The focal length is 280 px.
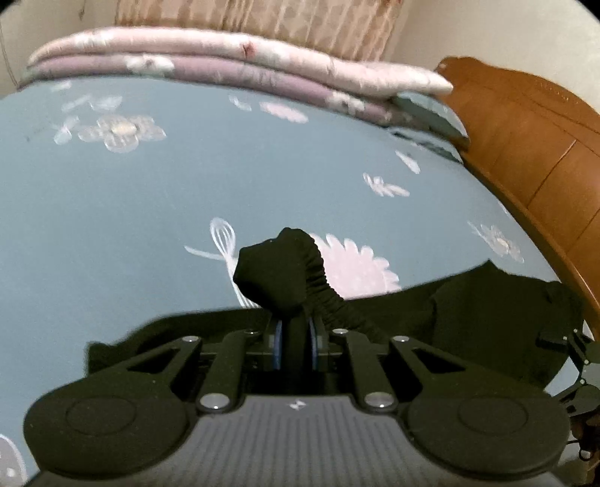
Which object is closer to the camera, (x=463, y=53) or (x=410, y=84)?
(x=410, y=84)

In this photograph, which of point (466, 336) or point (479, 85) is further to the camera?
point (479, 85)

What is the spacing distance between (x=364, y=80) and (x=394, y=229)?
76.6 cm

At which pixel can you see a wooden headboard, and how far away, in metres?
(525, 142), 0.786 metres

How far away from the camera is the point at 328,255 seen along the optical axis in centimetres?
33.9

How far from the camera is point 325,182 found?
474mm

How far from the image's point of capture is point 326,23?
1681 millimetres

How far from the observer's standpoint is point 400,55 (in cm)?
187.6

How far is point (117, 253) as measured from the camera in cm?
23.9

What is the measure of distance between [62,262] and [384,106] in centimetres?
115.0

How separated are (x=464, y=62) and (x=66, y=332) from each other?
76.23 inches

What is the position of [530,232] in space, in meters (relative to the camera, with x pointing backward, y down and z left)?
(-0.749, -0.075, -0.840)

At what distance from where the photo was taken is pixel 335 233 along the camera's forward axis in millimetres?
376

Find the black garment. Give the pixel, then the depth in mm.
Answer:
(487, 311), 349 mm

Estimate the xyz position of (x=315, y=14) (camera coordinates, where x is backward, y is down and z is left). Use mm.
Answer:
(-1615, -1895, -143)

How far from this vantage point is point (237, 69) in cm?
79.8

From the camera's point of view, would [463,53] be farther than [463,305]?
Yes

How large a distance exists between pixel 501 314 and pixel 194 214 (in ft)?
1.564

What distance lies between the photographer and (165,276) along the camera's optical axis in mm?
240
